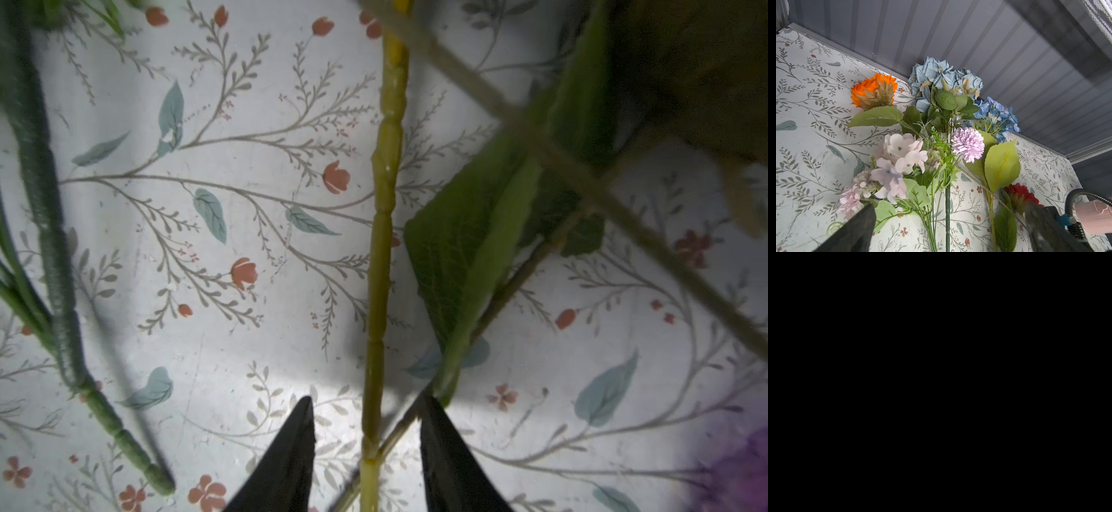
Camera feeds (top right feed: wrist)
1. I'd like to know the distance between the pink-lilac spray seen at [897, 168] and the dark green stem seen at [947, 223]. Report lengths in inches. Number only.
5.8
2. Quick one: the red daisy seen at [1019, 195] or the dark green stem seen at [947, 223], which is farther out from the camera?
red daisy
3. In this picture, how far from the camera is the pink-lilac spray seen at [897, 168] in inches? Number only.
7.4
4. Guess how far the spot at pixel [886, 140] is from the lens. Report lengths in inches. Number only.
8.2
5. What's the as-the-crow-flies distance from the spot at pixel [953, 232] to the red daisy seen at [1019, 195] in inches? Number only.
7.5
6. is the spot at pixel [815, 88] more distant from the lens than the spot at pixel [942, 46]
nope
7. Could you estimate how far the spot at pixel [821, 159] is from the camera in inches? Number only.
9.9
